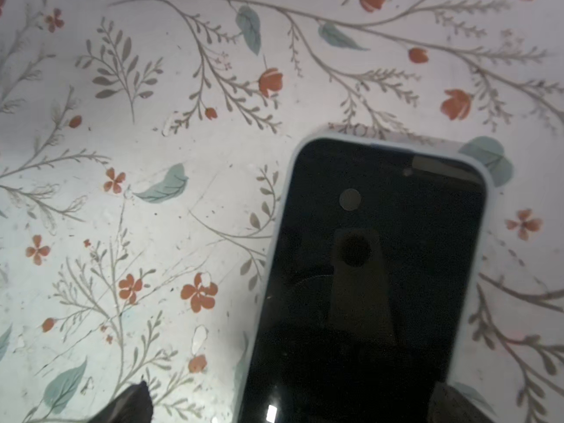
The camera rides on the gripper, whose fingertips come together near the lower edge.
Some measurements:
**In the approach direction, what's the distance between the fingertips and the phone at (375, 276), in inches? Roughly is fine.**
about 1 inch

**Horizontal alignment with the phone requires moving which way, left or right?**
right

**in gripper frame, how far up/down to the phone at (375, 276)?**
up: 0.026 m

